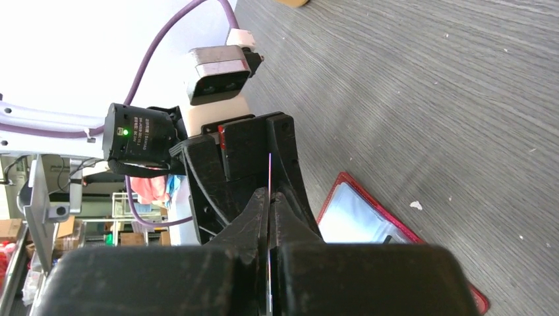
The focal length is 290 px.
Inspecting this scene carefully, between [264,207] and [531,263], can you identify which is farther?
[531,263]

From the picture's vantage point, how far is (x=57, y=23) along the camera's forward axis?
598 mm

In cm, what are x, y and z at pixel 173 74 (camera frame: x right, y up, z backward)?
(-27.4, 23.2, -75.8)

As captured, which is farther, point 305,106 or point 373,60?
point 305,106

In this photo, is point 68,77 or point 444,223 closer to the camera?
point 444,223

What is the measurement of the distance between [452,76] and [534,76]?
0.05 metres

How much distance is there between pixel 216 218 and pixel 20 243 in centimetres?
441.8

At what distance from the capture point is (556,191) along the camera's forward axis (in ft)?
0.51

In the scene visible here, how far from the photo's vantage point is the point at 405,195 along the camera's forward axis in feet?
0.77

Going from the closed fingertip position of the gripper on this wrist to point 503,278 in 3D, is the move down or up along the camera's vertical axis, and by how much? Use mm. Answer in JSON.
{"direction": "down", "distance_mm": 53}

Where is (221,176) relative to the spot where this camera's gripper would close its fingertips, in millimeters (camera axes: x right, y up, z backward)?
(-37, 7, -59)

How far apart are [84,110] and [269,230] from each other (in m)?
0.83

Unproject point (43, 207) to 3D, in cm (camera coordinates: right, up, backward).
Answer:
(-63.7, -12.5, -77.3)

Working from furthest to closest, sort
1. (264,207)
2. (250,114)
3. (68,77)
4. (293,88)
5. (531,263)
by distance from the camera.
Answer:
(68,77) > (293,88) > (250,114) > (531,263) > (264,207)

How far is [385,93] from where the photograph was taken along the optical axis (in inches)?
10.17

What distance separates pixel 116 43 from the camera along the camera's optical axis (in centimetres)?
66.1

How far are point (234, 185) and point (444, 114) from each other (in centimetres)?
16.5

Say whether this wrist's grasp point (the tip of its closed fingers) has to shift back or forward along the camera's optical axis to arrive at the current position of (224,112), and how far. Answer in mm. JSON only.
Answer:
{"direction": "forward", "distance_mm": 80}

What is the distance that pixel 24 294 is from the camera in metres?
3.05

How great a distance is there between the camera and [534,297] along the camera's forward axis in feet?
0.52

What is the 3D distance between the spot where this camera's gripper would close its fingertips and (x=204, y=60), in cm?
10.5

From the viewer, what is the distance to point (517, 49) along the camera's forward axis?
6.87 inches

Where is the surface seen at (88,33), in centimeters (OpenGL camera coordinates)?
(-42.0, 28.5, -62.9)

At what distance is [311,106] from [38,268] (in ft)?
13.77

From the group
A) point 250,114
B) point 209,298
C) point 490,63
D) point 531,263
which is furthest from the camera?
point 250,114

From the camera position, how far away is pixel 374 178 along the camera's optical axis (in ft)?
0.86

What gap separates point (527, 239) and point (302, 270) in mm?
195
